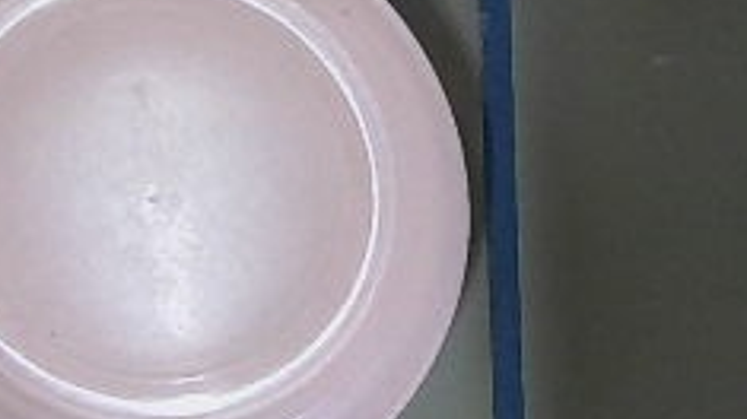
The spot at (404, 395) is 0.7 inches above the table.
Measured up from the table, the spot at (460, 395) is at 0.0 inches.
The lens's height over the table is 18.2 inches.
